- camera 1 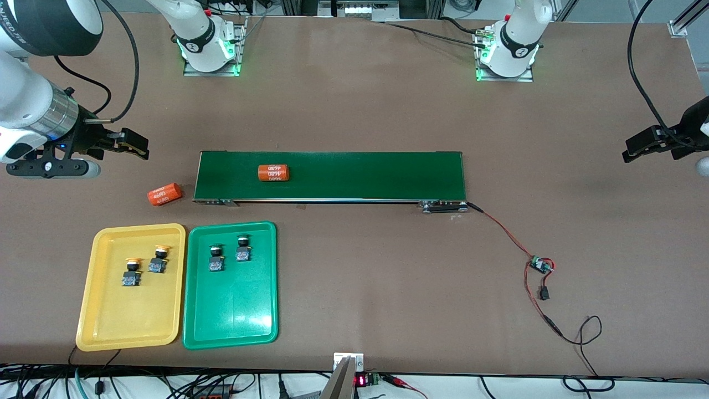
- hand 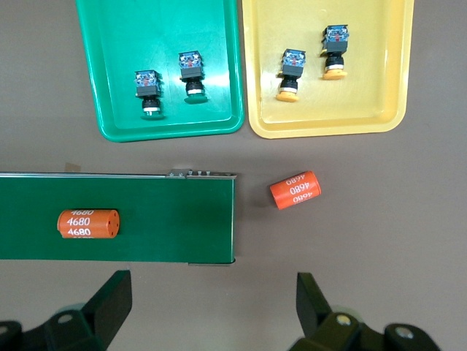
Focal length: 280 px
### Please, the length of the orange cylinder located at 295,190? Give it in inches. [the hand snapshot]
about 3.3 inches

